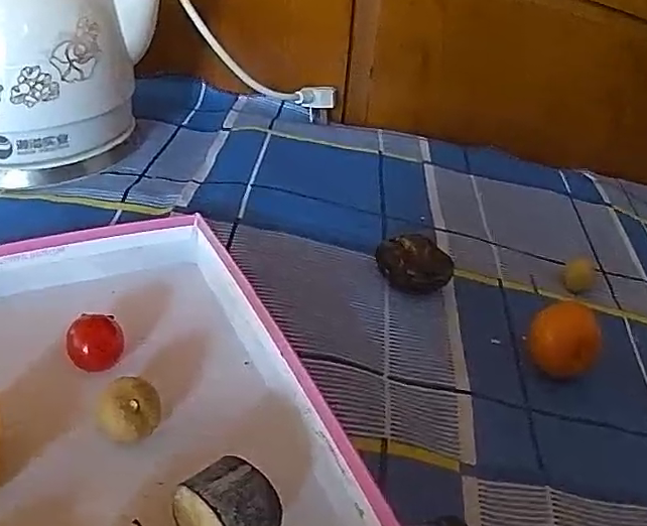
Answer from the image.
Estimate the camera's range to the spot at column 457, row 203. Approx. 0.47 metres
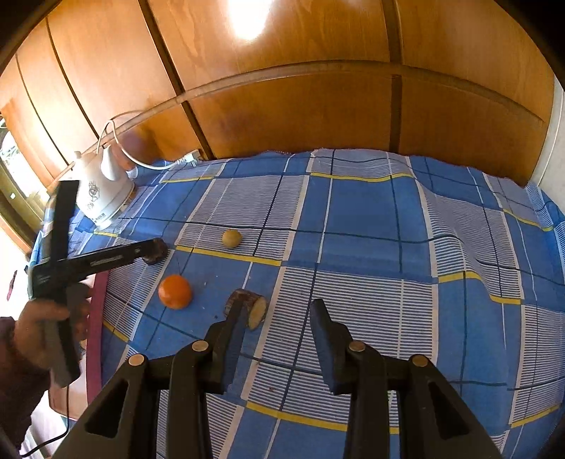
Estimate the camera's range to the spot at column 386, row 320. Approx. 0.18 metres
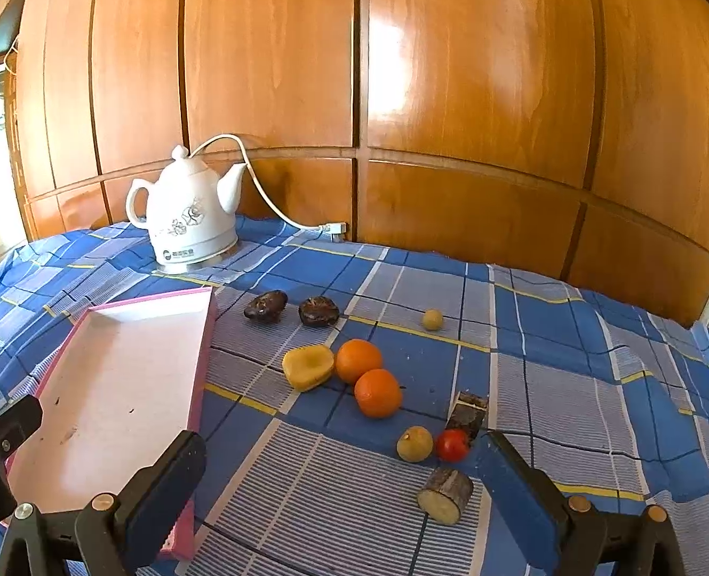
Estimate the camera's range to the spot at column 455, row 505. Approx. 0.16 metres
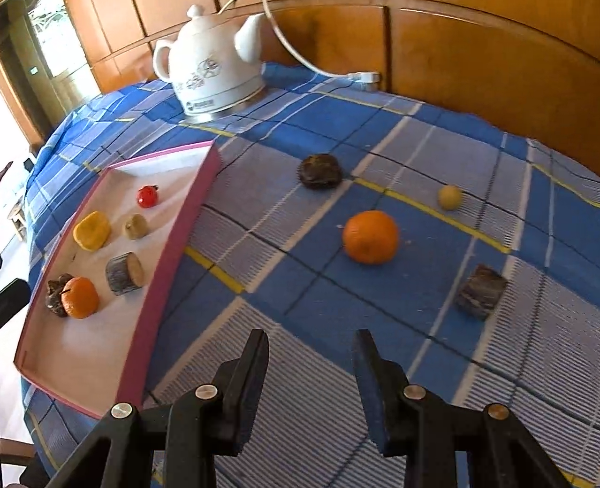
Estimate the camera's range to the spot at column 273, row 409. Approx. 0.16 metres
